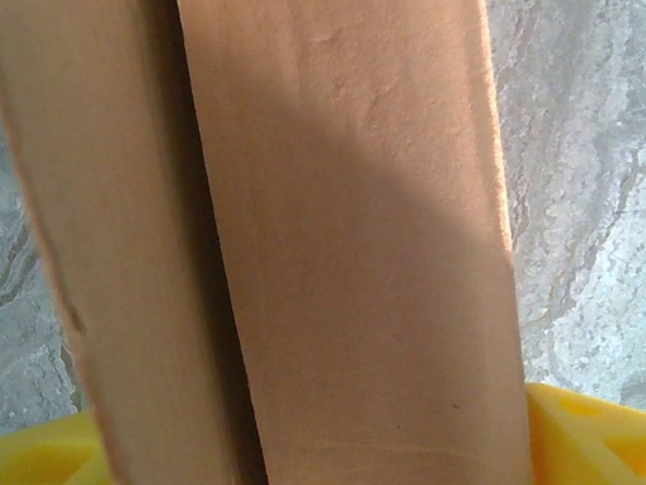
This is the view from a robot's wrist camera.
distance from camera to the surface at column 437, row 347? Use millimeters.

Approximately 69 millimeters.

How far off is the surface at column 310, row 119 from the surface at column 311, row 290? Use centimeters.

Approximately 2 centimeters.

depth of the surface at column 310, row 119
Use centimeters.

Approximately 6 centimeters.

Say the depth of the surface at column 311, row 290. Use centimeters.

Approximately 7 centimeters.

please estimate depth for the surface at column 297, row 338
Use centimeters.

Approximately 7 centimeters.

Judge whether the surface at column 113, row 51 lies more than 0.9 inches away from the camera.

Yep.

